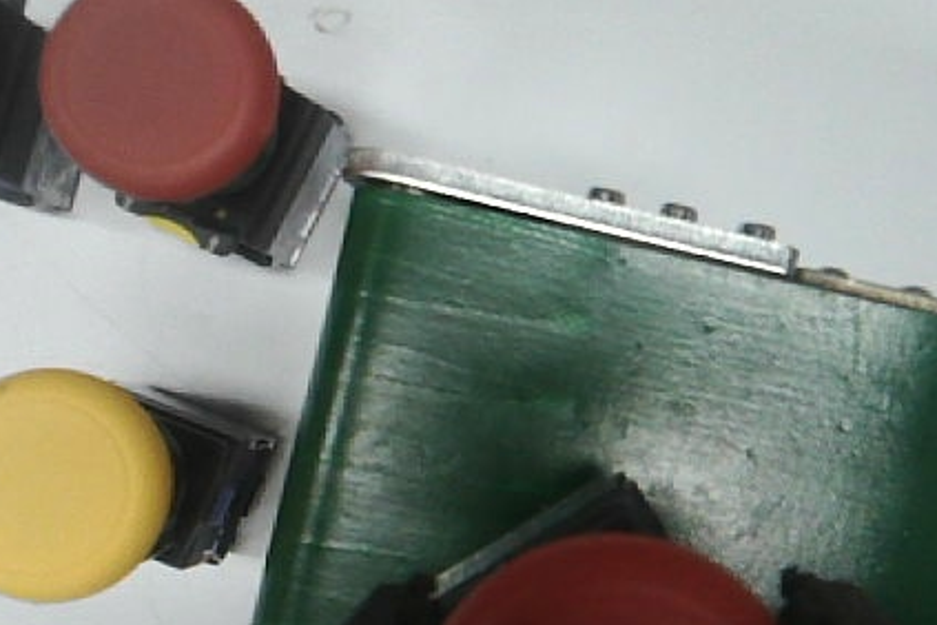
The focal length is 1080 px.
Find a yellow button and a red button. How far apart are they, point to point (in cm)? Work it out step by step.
Yellow button: pixel (54, 468), depth ≈ 18.0 cm
Red button: pixel (162, 85), depth ≈ 18.1 cm
Offset in the image plane ≈ 6.6 cm
Depth offset = 18.1 − 18.0 = 0.1 cm
Distance = √(offset in the image plane² + depth offset²) = √(6.6² + 0.1²) = 6.6 cm
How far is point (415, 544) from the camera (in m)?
0.188
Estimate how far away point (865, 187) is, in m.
0.264
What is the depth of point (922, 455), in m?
0.194
